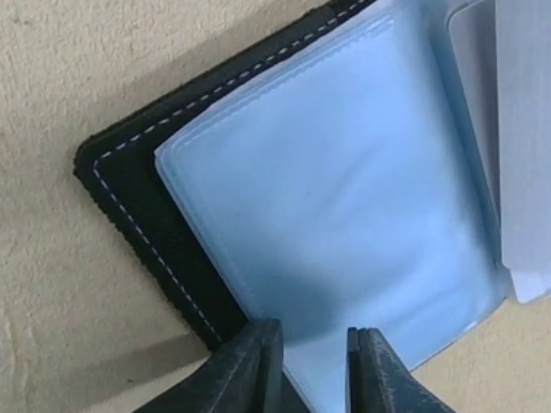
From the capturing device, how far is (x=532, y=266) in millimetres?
156

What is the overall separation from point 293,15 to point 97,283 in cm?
6.9

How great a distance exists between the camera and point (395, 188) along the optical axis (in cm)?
14.6

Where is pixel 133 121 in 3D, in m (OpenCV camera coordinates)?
(-0.026, -0.016, 0.123)

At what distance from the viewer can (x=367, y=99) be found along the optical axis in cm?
13.3

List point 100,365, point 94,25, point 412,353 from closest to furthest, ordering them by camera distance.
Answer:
point 94,25 → point 100,365 → point 412,353

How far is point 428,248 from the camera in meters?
0.16

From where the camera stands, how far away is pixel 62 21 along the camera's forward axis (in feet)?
0.38

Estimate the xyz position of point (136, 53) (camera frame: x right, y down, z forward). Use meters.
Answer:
(-0.026, -0.029, 0.123)

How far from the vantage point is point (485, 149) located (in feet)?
0.47

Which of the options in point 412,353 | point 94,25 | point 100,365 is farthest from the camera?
point 412,353

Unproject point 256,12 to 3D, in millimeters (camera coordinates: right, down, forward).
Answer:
(-3, -39, 130)

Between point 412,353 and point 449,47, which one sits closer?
point 449,47

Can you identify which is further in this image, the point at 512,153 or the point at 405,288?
the point at 405,288

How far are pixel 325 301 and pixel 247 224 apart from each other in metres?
0.03

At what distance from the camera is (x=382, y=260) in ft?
0.50

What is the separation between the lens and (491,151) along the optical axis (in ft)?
0.47

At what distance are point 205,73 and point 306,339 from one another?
0.221 feet

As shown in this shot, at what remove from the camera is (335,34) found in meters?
0.13

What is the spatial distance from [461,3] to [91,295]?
9.8 centimetres

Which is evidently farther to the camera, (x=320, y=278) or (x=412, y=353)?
(x=412, y=353)

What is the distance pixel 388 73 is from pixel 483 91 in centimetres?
2.3

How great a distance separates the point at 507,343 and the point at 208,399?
13.7 cm
